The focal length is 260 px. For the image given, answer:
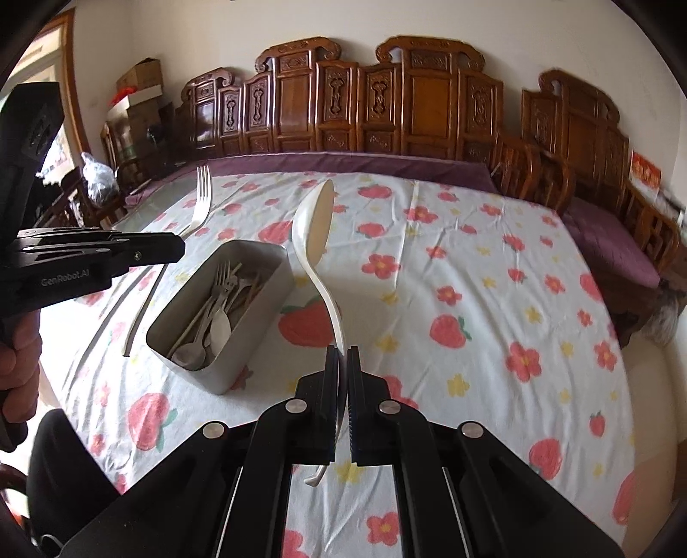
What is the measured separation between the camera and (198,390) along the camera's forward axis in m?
0.260

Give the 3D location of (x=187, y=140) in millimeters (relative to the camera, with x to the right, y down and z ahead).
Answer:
(-1119, -1085, 1453)

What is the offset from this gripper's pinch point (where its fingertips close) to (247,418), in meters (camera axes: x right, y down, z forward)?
(-0.099, 0.097, 0.110)

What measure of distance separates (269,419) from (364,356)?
0.222 meters

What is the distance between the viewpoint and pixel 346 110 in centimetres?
109.3

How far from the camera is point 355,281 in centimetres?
37.2

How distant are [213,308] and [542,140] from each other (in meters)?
1.414

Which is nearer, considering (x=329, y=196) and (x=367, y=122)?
(x=329, y=196)

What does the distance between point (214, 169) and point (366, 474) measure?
151.2 cm

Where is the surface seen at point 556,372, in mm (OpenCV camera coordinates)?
(266, 103, 236)

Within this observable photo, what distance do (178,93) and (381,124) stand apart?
1557 mm

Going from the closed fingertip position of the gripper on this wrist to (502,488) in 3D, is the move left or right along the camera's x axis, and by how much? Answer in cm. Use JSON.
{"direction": "right", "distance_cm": 4.2}

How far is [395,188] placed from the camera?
1.929 ft

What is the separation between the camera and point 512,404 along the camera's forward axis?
0.730 ft

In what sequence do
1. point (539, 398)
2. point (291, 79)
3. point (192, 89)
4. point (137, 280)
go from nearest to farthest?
point (539, 398) → point (137, 280) → point (291, 79) → point (192, 89)

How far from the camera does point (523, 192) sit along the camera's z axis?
0.601m

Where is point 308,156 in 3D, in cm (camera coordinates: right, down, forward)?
(-16.1, -64.3, 116.2)

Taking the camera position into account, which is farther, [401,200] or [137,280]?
[401,200]

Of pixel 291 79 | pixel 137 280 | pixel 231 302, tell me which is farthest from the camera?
pixel 291 79

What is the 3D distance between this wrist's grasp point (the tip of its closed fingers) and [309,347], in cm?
17.6

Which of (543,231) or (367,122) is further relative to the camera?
(367,122)

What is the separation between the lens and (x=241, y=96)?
3.915 ft

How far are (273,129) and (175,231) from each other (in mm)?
1048

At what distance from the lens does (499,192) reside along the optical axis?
2.778ft

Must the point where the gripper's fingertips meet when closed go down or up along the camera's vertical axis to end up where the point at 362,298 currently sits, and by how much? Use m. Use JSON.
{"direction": "up", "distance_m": 0.025}

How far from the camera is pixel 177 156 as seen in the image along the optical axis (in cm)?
152.0

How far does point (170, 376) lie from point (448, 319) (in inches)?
14.19
